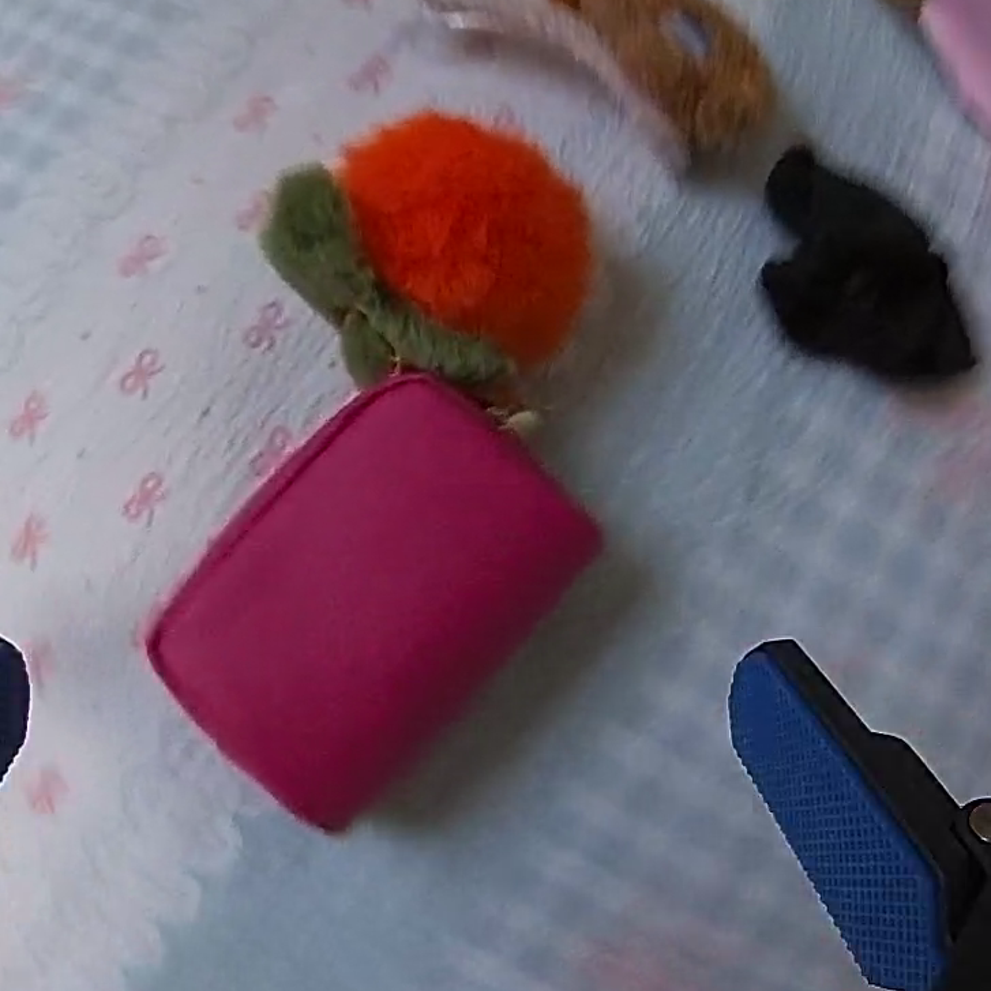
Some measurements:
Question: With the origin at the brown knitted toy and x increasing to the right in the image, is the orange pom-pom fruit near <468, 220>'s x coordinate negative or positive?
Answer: negative

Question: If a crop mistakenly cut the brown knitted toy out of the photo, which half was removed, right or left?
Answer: right

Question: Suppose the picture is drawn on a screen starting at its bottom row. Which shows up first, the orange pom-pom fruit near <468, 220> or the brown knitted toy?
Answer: the orange pom-pom fruit

